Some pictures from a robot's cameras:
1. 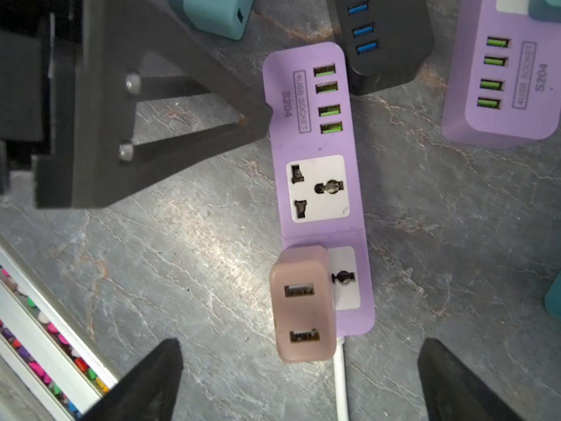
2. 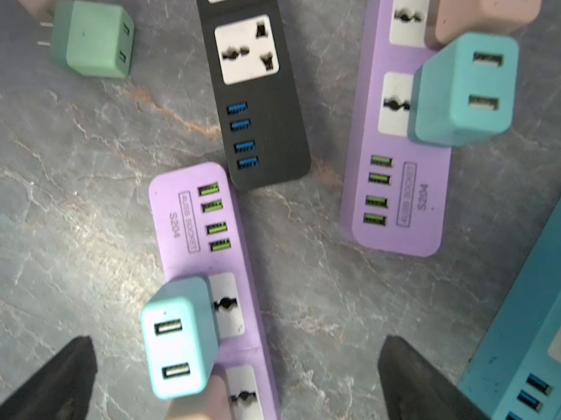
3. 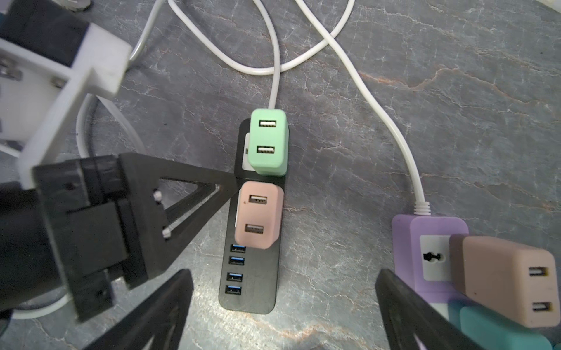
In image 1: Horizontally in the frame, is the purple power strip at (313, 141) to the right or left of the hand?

right

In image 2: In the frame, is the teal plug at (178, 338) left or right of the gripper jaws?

left

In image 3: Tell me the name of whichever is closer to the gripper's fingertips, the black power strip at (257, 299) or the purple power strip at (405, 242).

black power strip

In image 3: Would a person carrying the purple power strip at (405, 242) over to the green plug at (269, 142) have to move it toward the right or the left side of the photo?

left

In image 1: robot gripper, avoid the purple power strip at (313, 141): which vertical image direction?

down

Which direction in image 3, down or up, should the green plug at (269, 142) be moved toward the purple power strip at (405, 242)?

down

